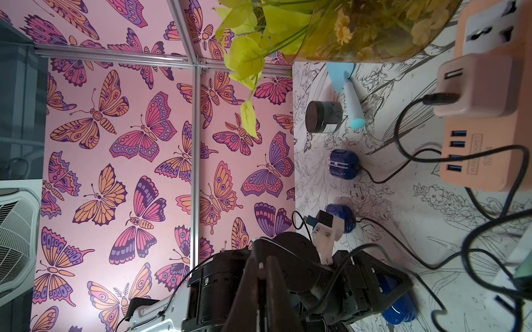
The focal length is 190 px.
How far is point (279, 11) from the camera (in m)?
0.19
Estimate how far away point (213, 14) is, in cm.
56.4
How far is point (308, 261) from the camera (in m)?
0.20
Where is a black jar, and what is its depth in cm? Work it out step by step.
Position in the image: (324, 112)
Edge pixels: (305, 116), (341, 118)
Apparent span = √((341 - 305)² + (118 - 116)²) = 36 px
True span ≈ 8.0 cm
Distance from the camera = focal length · true span / apparent span = 190 · 8.0 / 36 = 42.2 cm
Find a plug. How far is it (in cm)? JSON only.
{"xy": [483, 77], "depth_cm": 13.3}
